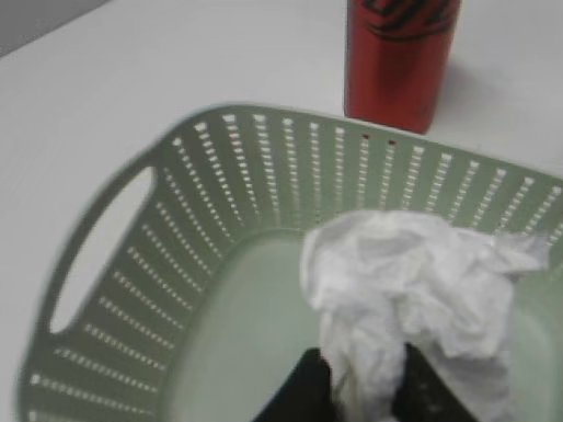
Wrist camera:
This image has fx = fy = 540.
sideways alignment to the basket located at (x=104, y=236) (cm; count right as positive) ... -13.2
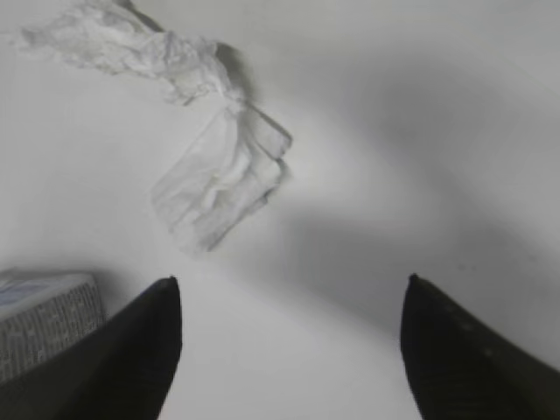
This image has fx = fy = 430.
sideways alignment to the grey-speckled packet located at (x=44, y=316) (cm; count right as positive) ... -9.4
